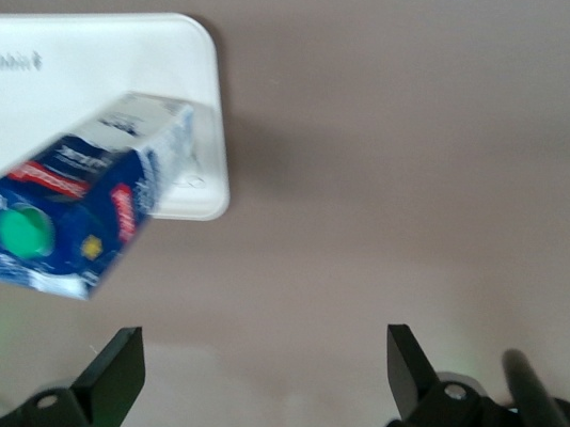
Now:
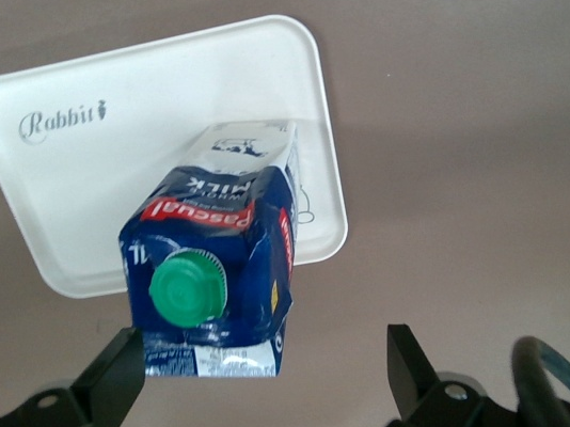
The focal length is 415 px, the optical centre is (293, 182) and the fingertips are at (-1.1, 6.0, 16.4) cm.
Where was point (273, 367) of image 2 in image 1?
[86, 295]
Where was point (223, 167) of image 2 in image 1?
[100, 141]
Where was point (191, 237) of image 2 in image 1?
[34, 198]
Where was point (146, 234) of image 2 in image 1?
[3, 187]
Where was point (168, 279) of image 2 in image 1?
[9, 223]
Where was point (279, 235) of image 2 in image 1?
[108, 205]
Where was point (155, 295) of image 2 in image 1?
[1, 231]
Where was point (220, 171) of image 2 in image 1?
[96, 144]
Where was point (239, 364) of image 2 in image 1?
[62, 289]
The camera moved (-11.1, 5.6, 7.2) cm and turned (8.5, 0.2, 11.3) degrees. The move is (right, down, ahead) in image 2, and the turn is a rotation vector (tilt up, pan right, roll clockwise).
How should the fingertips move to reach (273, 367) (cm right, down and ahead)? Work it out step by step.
Match in image 1: (86, 295)
Lens distortion: small
With the camera's turn undone = (86, 295) rotated by (-8.5, -0.2, -11.3) degrees = (105, 406)
Disparity in x = 105 - 273 = -168 px
Pixels from centre = 105 - 293 = -188 px
Depth = (focal length × move right - pixels from centre × move ahead) / disparity = (415 × (-11.1) - (-188) × 7.2) / (-168) = (-4606.5 - (-1353.6)) / (-168) = -3252.9 / (-168) = 19.4 cm
Right of the camera ≈ -0.9 cm
Down from the camera ≈ 8.8 cm
From the fingertips = (right, down, depth) - fingertips = (-0.9, 8.8, 19.4) - (-1.1, 6.0, 16.4) = (0.2, 2.8, 3.0) cm
Would closing now pinch that exact spot? no
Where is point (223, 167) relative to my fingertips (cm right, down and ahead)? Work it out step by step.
Match in image 1: (100, 141)
Lens distortion: small
With the camera's turn undone = (100, 141) rotated by (-8.5, -0.2, -11.3) degrees = (99, 241)
Disparity in x = 99 - 223 = -124 px
Pixels from centre = 99 - 293 = -194 px
Depth = (focal length × move right - pixels from centre × move ahead) / disparity = (415 × (-11.1) - (-194) × 7.2) / (-124) = (-4606.5 - (-1396.8)) / (-124) = -3209.7 / (-124) = 25.9 cm
Right of the camera = (x - centre x) × depth / focal length = (223 - 293) × 25.9 / 415 = -4.4 cm
Down from the camera = (y - centre y) × depth / focal length = (167 - 182) × 25.9 / 415 = -0.9 cm
From the fingertips = (right, down, depth) - fingertips = (-4.4, -0.9, 25.9) - (-1.1, 6.0, 16.4) = (-3.3, -6.9, 9.5) cm
Would closing now pinch that exact spot? no
